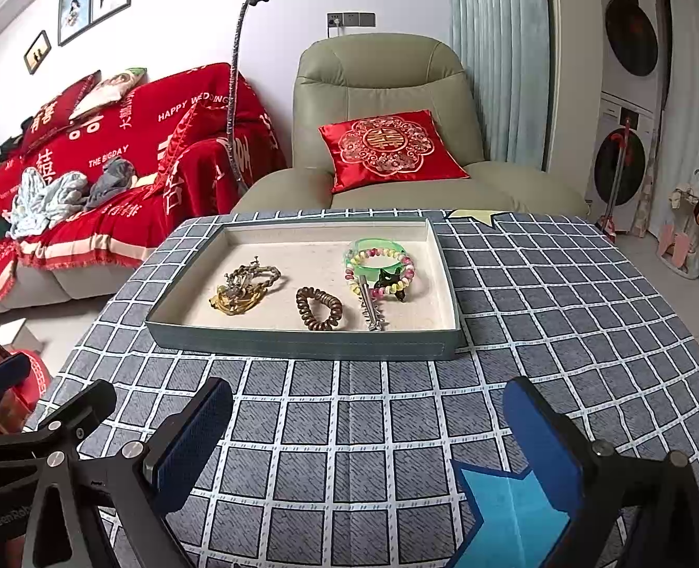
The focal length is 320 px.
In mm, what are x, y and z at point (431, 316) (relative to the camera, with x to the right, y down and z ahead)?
(79, 31, 302)

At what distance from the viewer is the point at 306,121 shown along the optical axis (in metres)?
1.163

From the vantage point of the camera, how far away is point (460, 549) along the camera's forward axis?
13.2 cm

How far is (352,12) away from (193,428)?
1.935 metres

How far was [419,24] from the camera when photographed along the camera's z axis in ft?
4.351

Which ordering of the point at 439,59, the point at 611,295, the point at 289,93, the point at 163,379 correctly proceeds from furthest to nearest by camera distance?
the point at 289,93 → the point at 439,59 → the point at 611,295 → the point at 163,379

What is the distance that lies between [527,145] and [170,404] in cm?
131.2

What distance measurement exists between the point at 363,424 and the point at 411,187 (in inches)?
28.89

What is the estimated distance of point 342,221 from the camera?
0.422m

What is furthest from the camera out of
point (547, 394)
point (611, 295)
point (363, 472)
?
point (611, 295)

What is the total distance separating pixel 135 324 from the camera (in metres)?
0.322

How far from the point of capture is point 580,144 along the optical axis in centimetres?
98.1

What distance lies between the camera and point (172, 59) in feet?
4.312

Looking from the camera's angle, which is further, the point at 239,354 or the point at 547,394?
the point at 239,354

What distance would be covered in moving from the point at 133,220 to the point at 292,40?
4.081ft

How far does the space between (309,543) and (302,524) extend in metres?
0.014

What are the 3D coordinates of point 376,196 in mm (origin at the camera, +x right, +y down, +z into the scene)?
(71, -231, 829)

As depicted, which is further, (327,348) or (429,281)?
(429,281)

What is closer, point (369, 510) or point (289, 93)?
point (369, 510)

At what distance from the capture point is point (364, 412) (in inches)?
8.81

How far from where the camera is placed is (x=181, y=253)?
44.6cm

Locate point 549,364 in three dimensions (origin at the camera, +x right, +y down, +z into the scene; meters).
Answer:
(0.176, 0.071, 0.238)

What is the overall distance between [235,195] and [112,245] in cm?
53.7
